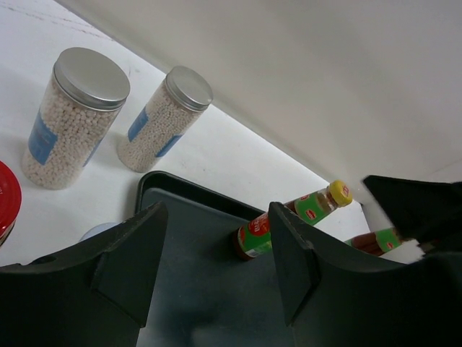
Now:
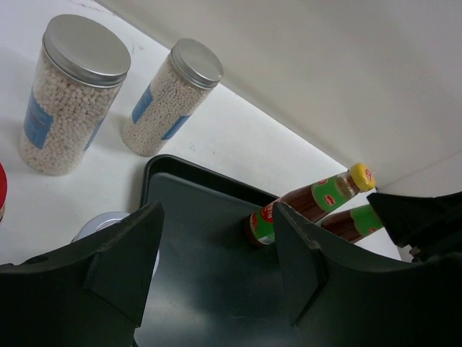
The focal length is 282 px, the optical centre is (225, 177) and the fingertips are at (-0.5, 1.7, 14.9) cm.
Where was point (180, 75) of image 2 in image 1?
[174, 99]
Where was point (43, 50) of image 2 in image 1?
[53, 78]
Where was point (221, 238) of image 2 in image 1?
[210, 251]
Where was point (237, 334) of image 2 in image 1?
[224, 344]
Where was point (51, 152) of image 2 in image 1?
[53, 167]
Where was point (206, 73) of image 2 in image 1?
[197, 97]
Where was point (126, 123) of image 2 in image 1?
[122, 142]
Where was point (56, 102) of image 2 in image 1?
[62, 123]
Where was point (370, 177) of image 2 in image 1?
[347, 193]
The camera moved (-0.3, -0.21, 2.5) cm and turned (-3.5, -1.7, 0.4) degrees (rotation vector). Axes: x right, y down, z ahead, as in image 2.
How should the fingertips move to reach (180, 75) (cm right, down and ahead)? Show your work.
Match in image 1: (174, 99)
Lens distortion: small
Without the rotation = (174, 99) rotated by (3.5, 1.7, -0.4) degrees = (181, 81)
Disparity in y = 81 - 75 = 6 px, too small to triangulate
Depth ≈ 28.0 cm
Right of the camera = (x - centre x) · depth / focal length = (180 - 225) · 28.0 / 282 = -4.5 cm
Down from the camera = (y - centre y) · depth / focal length = (75 - 177) · 28.0 / 282 = -10.1 cm
From the fingertips = (right, down, depth) - fingertips = (-4.5, -10.1, 28.0) - (-0.5, 1.7, 14.9) = (-4.0, -11.8, 13.1) cm
If I closed now, would that point be between the fingertips? no
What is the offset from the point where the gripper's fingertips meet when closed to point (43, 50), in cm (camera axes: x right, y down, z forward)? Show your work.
Match in image 1: (53, 78)
Lens distortion: small
Without the rotation = (53, 78) rotated by (3.5, 1.7, -0.4) degrees = (60, 61)
Disparity in x = 60 - 43 = 17 px
Pixels from centre = 60 - 225 = -165 px
Depth = (focal length · move right - pixels from centre · move ahead) / disparity = (282 · (-0.3) - (-165) · 2.5) / 17 = (-84.6 - (-412.5)) / 17 = 327.9 / 17 = 19.3 cm
Right of the camera ≈ -12.7 cm
Down from the camera ≈ -8.7 cm
From the fingertips = (right, down, depth) - fingertips = (-12.7, -8.7, 19.3) - (-0.5, 1.7, 14.9) = (-12.2, -10.4, 4.4) cm
If I closed now, would that point be between the fingertips? no
